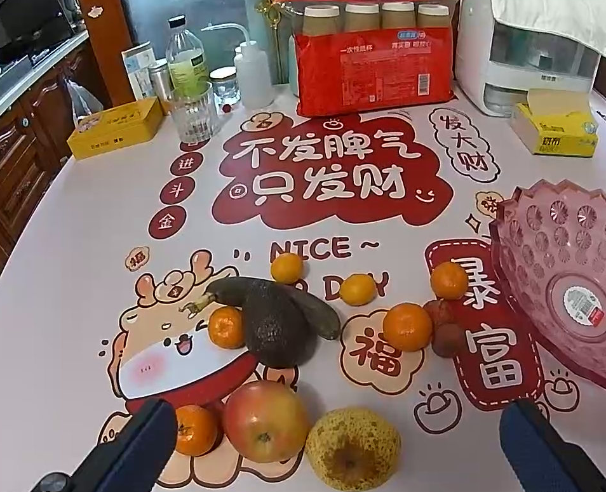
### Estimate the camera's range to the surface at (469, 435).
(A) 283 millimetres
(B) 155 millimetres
A

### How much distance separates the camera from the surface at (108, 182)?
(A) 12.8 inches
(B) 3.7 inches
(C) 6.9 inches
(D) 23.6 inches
D

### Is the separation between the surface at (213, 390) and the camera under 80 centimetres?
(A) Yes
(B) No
A

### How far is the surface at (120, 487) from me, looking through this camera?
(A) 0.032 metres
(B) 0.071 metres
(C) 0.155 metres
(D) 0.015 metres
B

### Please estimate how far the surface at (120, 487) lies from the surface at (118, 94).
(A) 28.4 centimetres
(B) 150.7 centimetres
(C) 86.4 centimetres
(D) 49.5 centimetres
C

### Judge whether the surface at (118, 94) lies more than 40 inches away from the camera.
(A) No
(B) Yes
A

